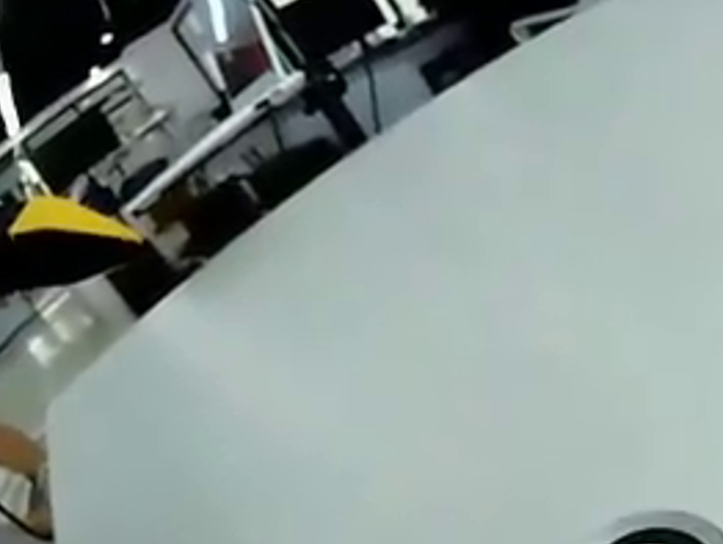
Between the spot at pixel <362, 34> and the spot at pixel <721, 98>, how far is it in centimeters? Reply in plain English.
The spot at pixel <721, 98> and the spot at pixel <362, 34> sit about 245.9 centimeters from each other.
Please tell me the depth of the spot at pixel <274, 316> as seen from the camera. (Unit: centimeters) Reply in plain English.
The spot at pixel <274, 316> lies at roughly 38.6 centimeters from the camera.
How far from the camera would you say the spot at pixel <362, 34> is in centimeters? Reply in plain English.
Relative to the camera, the spot at pixel <362, 34> sits at a depth of 257.2 centimeters.
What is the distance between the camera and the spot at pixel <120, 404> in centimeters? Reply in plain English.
The camera sees the spot at pixel <120, 404> at a depth of 40.6 centimeters.
